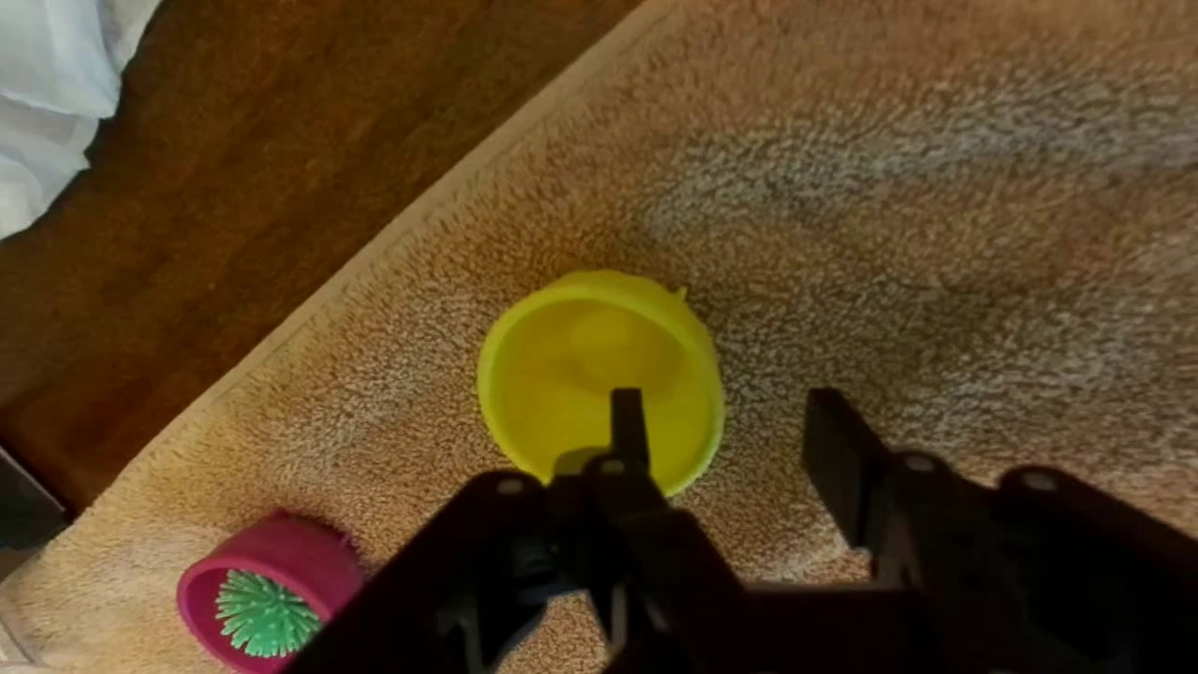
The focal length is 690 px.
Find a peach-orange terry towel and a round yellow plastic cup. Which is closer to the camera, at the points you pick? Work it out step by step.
Peach-orange terry towel: at (936, 234), depth ≈ 16.4 cm
Round yellow plastic cup: at (580, 365), depth ≈ 18.8 cm
Compare the depths: 16.4 < 18.8
Answer: peach-orange terry towel
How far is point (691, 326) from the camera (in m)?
0.167
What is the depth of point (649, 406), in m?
0.185
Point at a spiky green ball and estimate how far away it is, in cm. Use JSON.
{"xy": [268, 614], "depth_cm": 23.1}
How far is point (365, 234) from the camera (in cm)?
19.9
